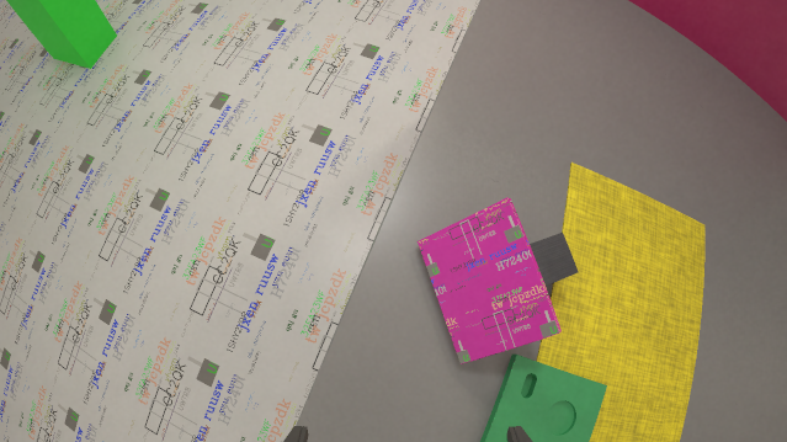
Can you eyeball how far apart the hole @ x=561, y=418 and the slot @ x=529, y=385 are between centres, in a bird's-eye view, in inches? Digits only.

2.2

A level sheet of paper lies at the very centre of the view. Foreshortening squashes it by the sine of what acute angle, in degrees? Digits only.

71

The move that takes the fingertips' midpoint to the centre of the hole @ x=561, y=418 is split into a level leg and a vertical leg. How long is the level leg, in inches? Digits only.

8.0

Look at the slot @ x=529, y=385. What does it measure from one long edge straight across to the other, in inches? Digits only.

0.5

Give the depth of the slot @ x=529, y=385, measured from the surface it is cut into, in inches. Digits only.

0.5

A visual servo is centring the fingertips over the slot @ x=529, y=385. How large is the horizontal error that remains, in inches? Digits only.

6.2

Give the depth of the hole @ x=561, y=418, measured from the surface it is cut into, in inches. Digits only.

0.2

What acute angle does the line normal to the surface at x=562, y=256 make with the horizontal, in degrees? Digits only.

90

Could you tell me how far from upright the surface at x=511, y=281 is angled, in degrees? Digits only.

49

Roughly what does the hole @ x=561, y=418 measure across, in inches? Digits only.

1.6

